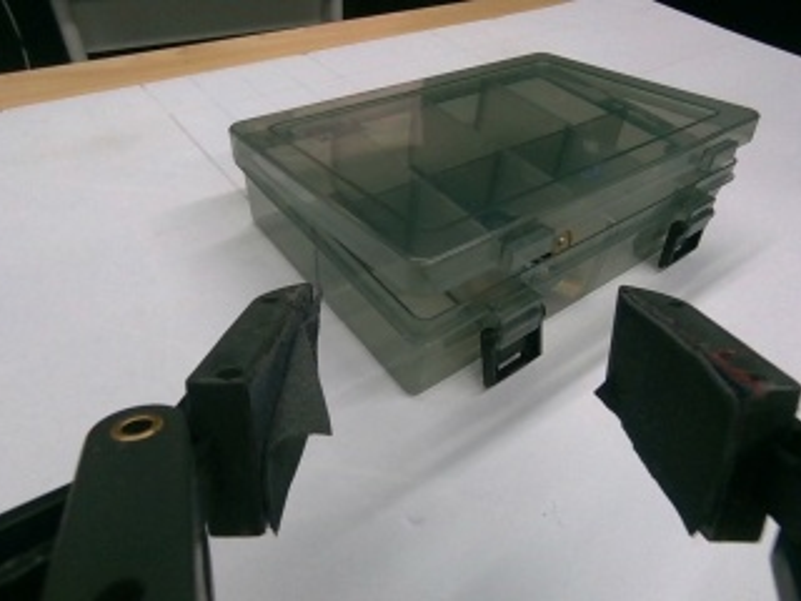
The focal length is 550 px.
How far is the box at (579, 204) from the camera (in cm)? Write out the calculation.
Real size ≈ 20.4 cm
Edge pixels: (298, 268), (733, 169)
Apparent size = √((733 − 298)² + (268 − 169)²) = 446 px
Depth = focal length × real size / apparent size = 550 × 20.4 / 446 = 25.2 cm
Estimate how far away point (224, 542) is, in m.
0.152
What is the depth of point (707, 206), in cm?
24.5
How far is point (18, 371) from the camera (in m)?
0.187
